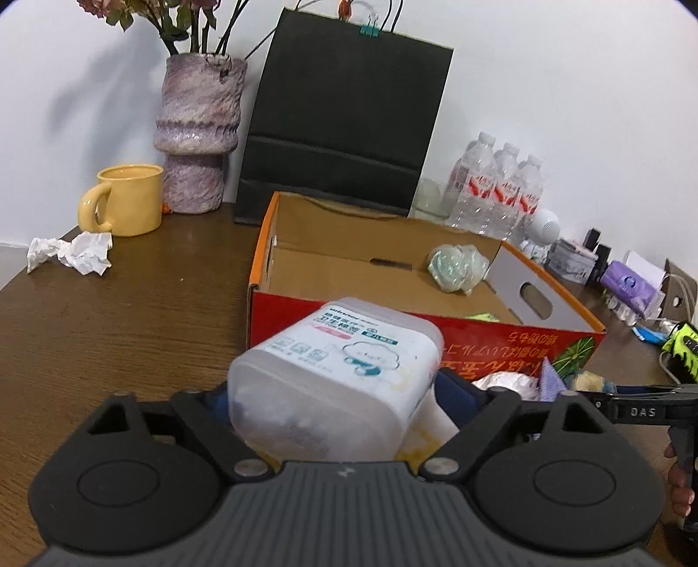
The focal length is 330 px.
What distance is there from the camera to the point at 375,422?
0.090 metres

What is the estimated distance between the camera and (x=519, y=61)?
458 millimetres

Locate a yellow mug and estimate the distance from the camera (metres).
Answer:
(127, 201), 0.318 metres

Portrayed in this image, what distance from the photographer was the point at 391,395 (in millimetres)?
97

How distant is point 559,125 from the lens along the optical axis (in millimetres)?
533

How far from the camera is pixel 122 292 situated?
0.820 ft

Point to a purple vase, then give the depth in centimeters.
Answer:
(196,135), 37.3 centimeters

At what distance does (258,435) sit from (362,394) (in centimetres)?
4.0

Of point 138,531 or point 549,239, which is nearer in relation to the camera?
point 138,531

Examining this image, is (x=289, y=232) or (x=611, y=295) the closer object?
(x=289, y=232)

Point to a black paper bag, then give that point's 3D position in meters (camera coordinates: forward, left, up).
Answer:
(345, 109), at (0.399, 0.004, 0.250)

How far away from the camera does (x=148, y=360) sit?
0.198 m

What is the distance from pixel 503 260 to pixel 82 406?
0.504 m

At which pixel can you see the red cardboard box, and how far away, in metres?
(480, 345), 0.221 metres

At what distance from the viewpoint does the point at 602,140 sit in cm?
55.1

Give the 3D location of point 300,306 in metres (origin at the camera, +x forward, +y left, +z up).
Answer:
(0.184, 0.027, -0.008)

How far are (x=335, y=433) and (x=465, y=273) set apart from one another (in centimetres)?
33.1

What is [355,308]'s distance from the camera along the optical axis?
14.9cm

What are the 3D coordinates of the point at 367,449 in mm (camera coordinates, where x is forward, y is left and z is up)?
(91, -6, -48)

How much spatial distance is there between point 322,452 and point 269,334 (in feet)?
0.354

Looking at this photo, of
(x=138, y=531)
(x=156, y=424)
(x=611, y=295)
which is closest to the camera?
(x=138, y=531)

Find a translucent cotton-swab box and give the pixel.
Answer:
(345,367)
